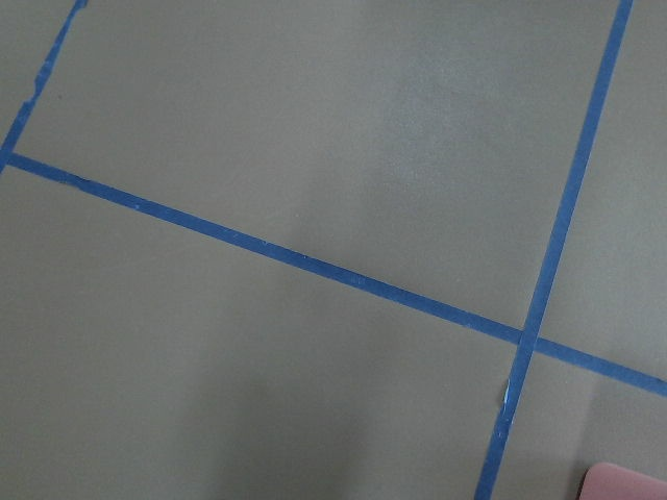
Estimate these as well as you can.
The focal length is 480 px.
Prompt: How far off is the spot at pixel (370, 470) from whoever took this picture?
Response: 309 mm

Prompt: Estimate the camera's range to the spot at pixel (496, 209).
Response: 336 mm

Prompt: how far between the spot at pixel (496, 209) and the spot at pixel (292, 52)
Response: 190 mm

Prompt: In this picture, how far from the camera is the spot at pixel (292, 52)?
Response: 363 mm

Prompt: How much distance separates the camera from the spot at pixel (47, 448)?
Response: 317 mm

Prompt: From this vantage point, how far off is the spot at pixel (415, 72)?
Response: 357 mm

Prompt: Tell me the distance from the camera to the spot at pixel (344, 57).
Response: 360 mm

